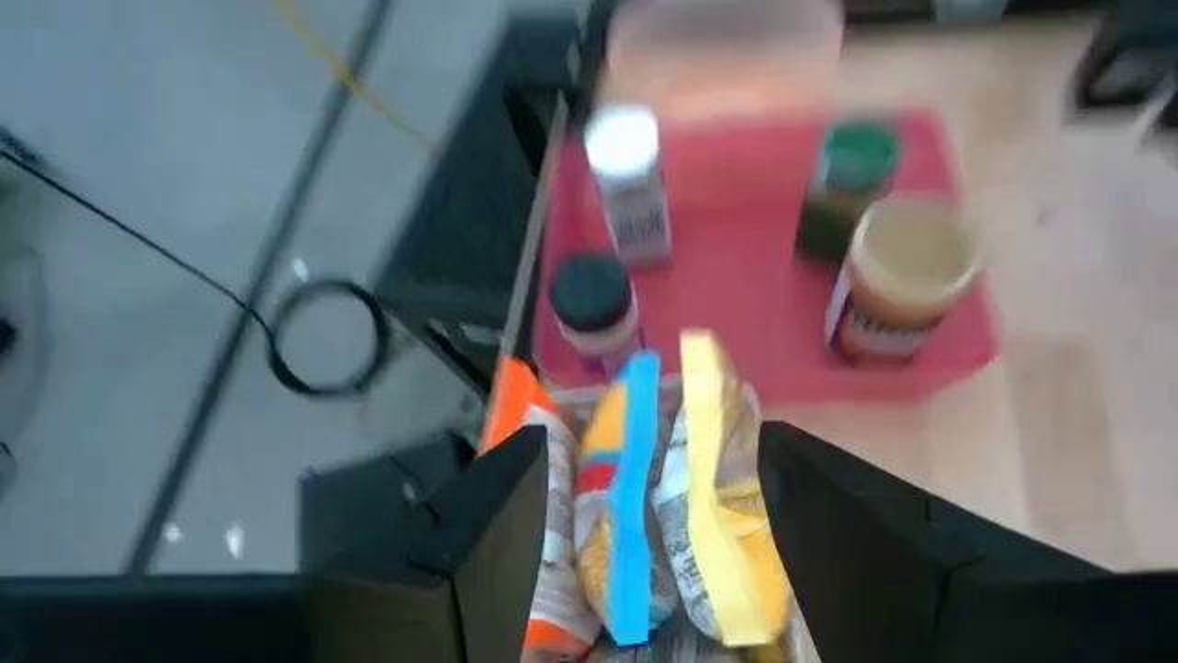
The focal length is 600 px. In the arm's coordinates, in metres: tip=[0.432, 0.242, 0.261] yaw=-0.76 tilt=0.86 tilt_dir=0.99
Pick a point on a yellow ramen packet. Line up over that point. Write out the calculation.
Yellow ramen packet: pixel (722, 507)
Where the gripper would land: (692, 551)
Offset right in the picture ≈ 0.013 m
Offset up in the picture ≈ 0.015 m
Picture right, in the arm's axes = (cos(yaw), sin(yaw)) = (cos(-0.76), sin(-0.76)) = (0.725, -0.689)
Picture up, in the arm's axes = (-sin(yaw), cos(yaw)) = (0.689, 0.725)
Move = offset right × picture right + offset up × picture up = 0.013 × (0.725, -0.689) + 0.015 × (0.689, 0.725) = (0.020, 0.002) m
Target = tip + move = (0.432, 0.242) + (0.020, 0.002) = (0.452, 0.244) m
Length of the move = √(0.020² + 0.002²) = 0.02010 m
Lined up already (within 0.02 m)? 0.02010 ≥ 0.02, so no
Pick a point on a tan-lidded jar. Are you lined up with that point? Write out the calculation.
Tan-lidded jar: pixel (900, 277)
Where the gripper would land: (692, 551)
Offset right in the picture ≈ 0.107 m
Offset up in the picture ≈ 0.124 m
Picture right, in the arm's axes = (cos(yaw), sin(yaw)) = (cos(-0.76), sin(-0.76)) = (0.725, -0.689)
Picture up, in the arm's axes = (-sin(yaw), cos(yaw)) = (0.689, 0.725)
Move = offset right × picture right + offset up × picture up = 0.107 × (0.725, -0.689) + 0.124 × (0.689, 0.725) = (0.163, 0.016) m
Target = tip + move = (0.432, 0.242) + (0.163, 0.016) = (0.595, 0.258) m
Length of the move = √(0.163² + 0.016²) = 0.164 m
Lined up (within 0.02 m)? 0.164 ≥ 0.02, so no
